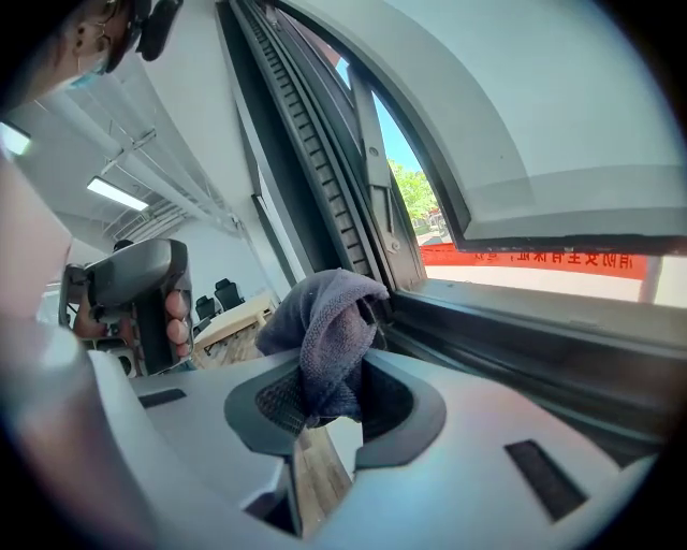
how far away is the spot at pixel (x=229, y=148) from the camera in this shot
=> 723 millimeters.
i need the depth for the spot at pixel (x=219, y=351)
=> 2102 millimeters.
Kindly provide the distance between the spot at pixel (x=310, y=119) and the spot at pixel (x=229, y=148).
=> 1077 millimeters.
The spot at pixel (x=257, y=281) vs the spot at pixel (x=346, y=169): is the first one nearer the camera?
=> No.
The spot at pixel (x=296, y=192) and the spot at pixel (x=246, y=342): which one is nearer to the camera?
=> The spot at pixel (x=296, y=192).
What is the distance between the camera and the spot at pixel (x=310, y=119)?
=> 113 millimeters.
